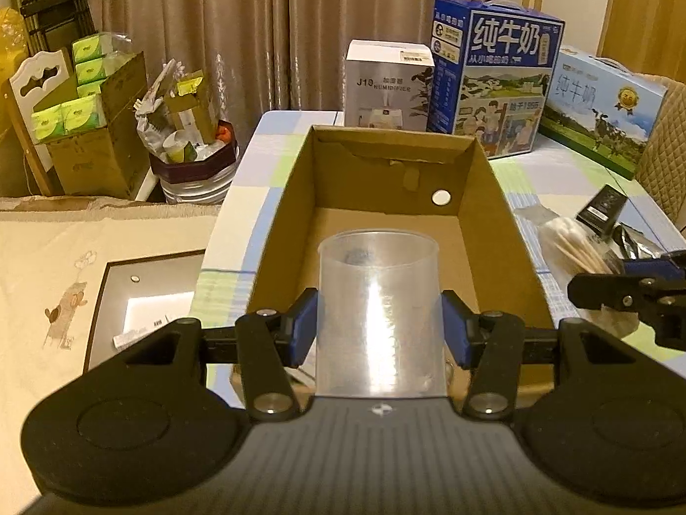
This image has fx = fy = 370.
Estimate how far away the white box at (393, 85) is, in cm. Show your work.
Physical size ≈ 12.9 cm
Opposite edges: (346, 82), (430, 88)
Size in pixels = √((430 - 346)² + (88 - 82)²) = 84 px
Depth = focal length × physical size / size in pixels = 370 × 12.9 / 84 = 56.8 cm
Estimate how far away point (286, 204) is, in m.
0.34
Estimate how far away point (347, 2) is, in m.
1.35
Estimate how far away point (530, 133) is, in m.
0.67
